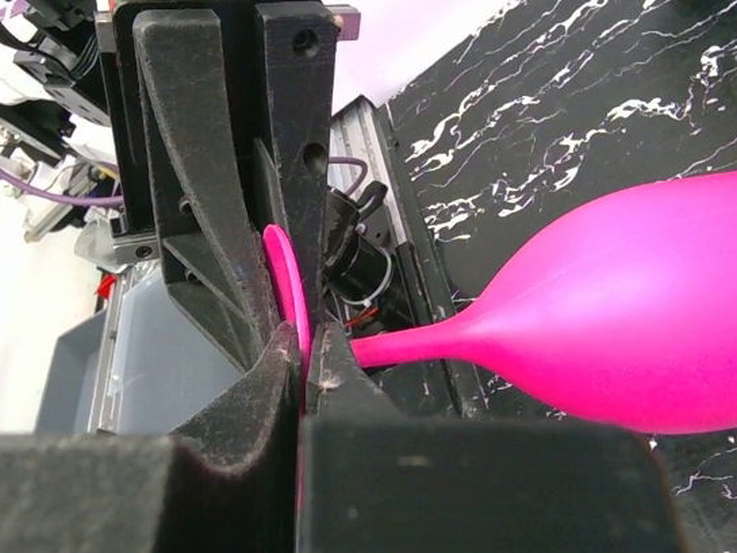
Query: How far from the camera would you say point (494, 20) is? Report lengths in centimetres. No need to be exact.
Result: 68 centimetres.
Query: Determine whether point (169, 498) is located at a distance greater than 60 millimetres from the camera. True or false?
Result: False.
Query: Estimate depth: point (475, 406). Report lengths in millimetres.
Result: 470 millimetres.
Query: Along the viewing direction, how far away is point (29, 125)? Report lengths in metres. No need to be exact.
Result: 0.48 metres.
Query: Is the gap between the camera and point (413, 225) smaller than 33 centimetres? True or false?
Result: False.
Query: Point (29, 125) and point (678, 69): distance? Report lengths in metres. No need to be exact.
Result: 0.55 metres.
